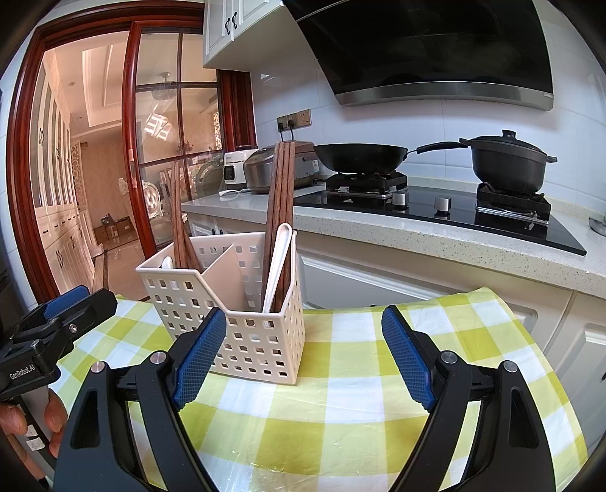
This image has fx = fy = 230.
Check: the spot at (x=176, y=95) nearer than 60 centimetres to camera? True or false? false
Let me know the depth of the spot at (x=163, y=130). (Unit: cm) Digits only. 108.3
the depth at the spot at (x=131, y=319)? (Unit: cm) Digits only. 33.9
